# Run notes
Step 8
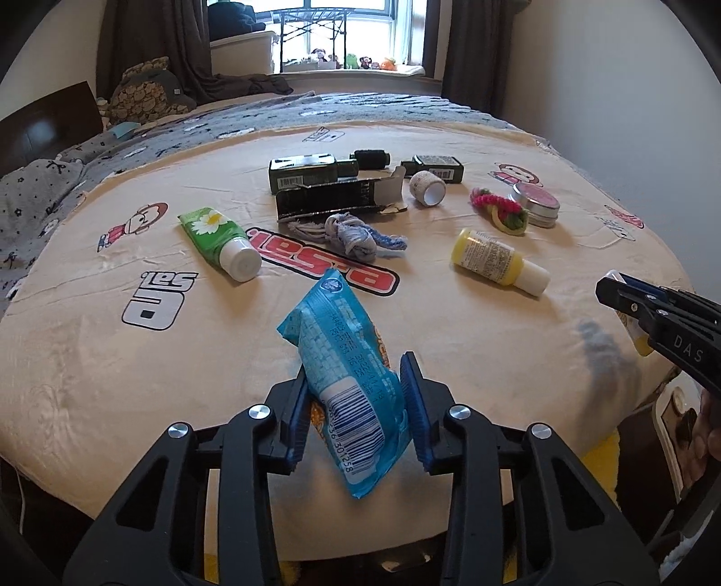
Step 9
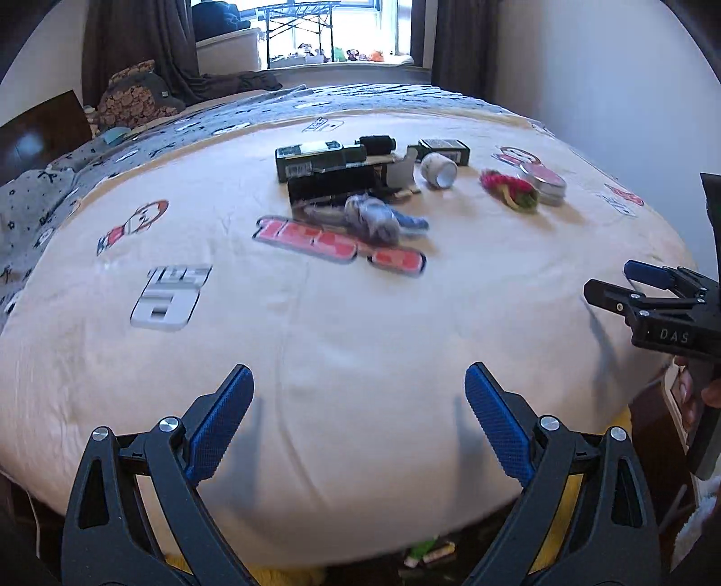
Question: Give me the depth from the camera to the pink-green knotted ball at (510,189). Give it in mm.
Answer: 250

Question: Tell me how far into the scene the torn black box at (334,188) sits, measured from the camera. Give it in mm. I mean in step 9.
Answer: 249

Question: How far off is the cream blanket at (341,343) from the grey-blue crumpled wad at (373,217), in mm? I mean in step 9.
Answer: 94

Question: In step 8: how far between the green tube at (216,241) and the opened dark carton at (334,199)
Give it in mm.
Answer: 118

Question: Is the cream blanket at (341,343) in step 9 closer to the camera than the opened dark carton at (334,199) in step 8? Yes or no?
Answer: yes

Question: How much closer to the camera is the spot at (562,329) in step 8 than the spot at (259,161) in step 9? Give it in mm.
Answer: 179

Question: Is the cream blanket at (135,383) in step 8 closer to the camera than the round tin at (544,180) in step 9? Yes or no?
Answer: yes

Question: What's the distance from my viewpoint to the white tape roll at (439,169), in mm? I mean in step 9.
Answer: 256

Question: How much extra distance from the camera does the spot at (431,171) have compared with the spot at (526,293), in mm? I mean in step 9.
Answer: 91

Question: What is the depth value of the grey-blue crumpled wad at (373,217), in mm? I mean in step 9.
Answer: 195

